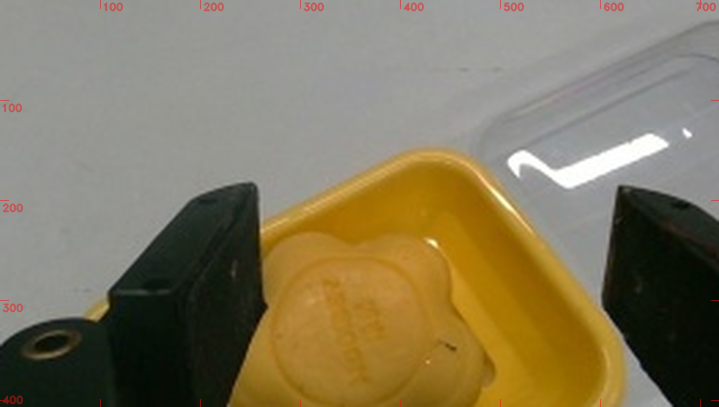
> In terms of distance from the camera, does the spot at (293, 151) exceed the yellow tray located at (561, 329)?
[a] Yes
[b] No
a
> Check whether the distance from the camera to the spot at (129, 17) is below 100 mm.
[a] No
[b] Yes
a
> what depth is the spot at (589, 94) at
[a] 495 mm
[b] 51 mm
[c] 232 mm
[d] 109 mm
c
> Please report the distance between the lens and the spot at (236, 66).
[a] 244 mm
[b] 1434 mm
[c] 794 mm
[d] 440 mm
a
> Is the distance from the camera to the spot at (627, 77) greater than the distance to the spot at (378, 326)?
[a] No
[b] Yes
b
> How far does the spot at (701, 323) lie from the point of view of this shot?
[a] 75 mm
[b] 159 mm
a
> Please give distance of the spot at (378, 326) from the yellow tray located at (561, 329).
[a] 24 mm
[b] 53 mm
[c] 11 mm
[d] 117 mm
b
